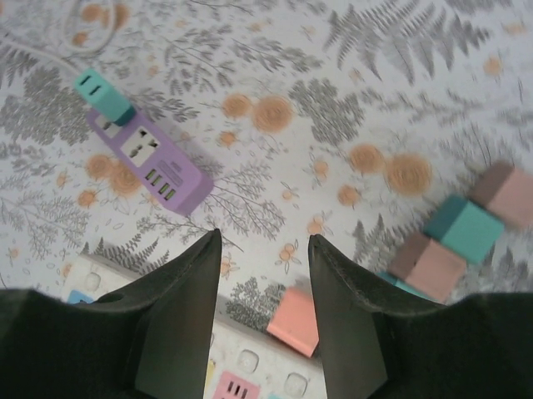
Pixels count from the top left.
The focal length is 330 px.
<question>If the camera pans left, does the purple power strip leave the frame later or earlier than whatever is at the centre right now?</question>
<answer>Later.</answer>
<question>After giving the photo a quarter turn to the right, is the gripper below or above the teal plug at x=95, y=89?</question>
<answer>Below.</answer>
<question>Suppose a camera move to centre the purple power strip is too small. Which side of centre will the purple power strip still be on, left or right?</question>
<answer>Left.</answer>
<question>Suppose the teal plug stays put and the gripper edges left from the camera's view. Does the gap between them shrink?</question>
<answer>Yes.</answer>
